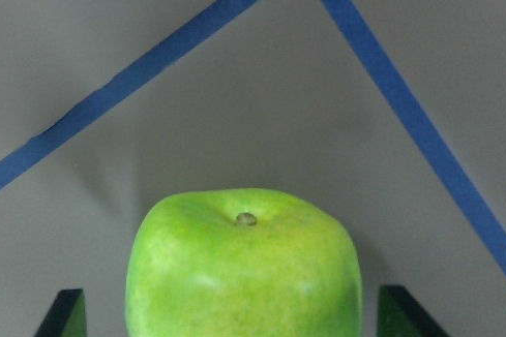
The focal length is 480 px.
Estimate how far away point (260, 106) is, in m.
0.196
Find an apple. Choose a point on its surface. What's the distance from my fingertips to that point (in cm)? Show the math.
Where the fingertips would meet: at (228, 297), depth ≈ 16.0 cm
Apple: at (244, 276), depth ≈ 13.4 cm
Forward = object depth - fingertip depth = 13.4 - 16.0 = -2.6 cm
Right of the fingertips ≈ 0.3 cm
Down from the fingertips ≈ -1.5 cm
Distance = sqrt(forward^2 + right^2 + down^2) = sqrt((-2.6)^2 + 0.3^2 + (-1.5)^2) = 3.0 cm
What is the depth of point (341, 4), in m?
0.189
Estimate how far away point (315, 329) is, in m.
0.133
